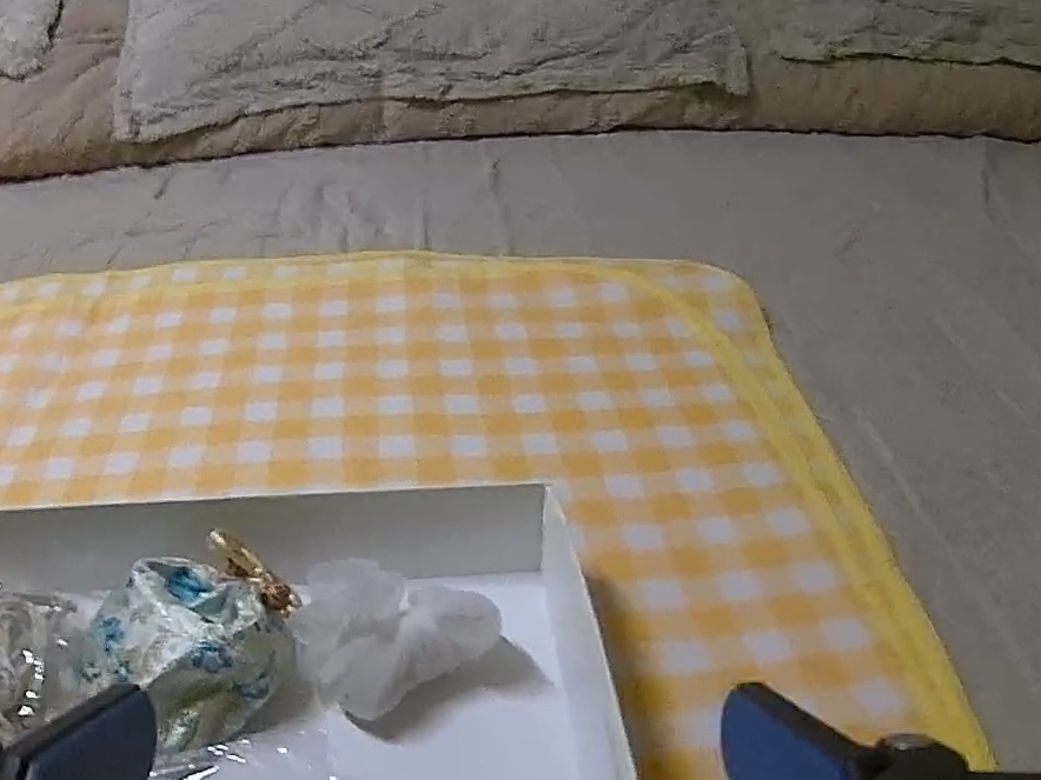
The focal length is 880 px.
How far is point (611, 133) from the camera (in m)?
0.889
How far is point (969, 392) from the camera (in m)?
0.511
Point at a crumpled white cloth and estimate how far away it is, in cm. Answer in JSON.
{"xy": [404, 628], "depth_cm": 32.8}
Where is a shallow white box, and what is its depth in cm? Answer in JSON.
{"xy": [592, 634], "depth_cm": 30.7}
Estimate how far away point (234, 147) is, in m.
0.861
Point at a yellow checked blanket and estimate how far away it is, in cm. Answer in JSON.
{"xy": [251, 375], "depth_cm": 53.1}
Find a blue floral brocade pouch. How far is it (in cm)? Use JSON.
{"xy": [192, 640], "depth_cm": 31.2}
